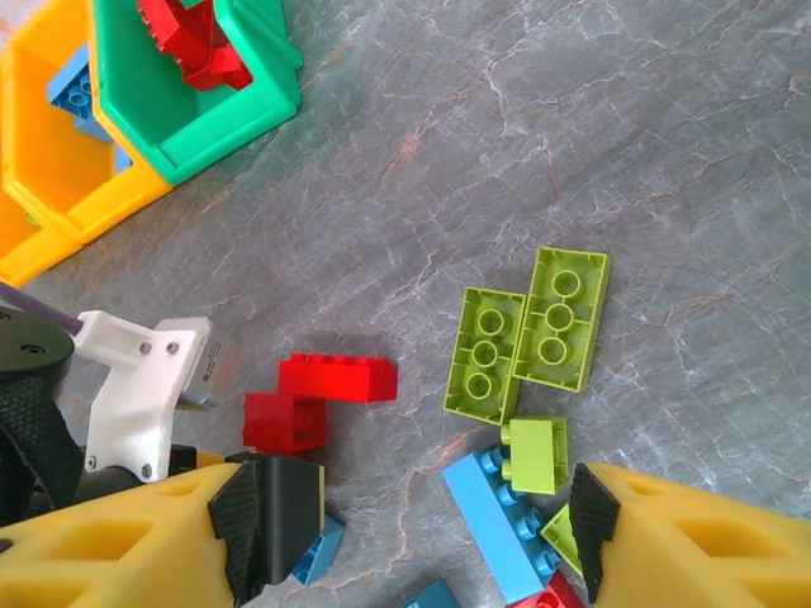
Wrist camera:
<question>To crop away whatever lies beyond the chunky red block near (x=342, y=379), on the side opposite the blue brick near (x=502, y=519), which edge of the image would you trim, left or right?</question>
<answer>left</answer>
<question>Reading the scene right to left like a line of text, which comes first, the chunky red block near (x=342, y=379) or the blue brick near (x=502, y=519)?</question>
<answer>the blue brick</answer>
